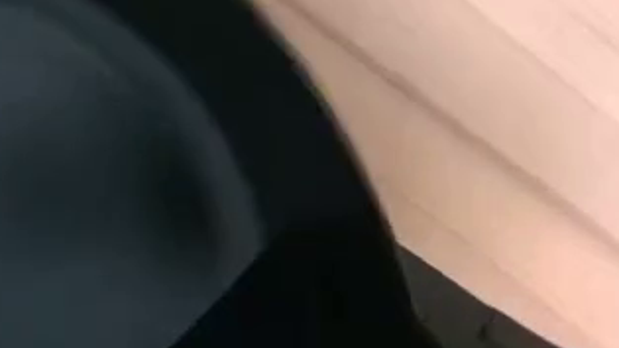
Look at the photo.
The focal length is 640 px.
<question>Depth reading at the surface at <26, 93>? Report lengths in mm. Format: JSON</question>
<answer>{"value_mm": 110}</answer>
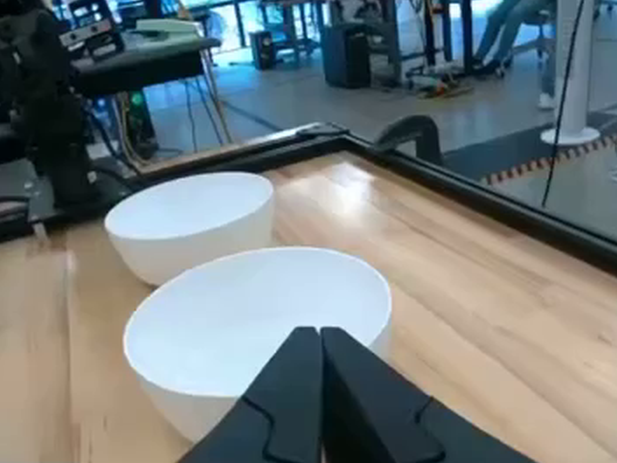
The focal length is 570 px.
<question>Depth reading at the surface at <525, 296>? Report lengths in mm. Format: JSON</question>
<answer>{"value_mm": 422}</answer>
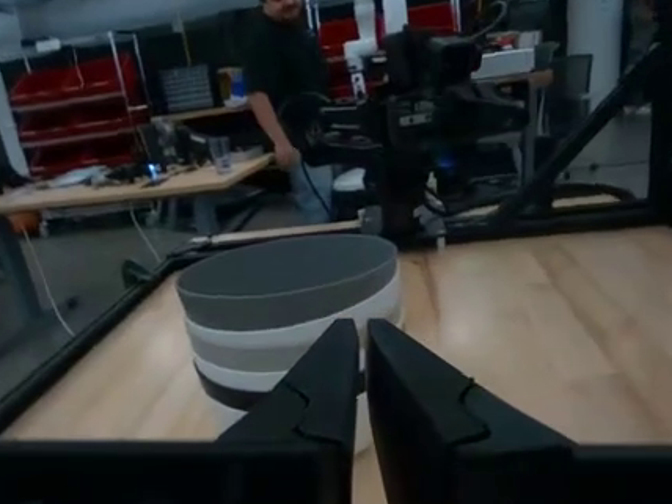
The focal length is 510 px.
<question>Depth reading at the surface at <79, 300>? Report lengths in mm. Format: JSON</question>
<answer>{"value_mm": 3204}</answer>
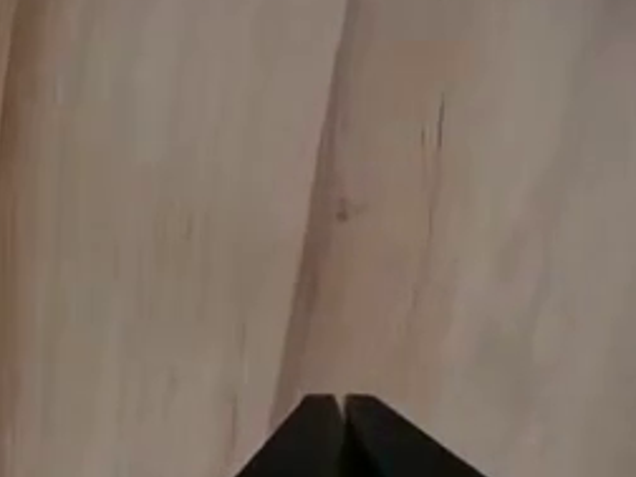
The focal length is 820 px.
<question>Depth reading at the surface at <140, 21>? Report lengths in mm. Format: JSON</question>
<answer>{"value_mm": 201}</answer>
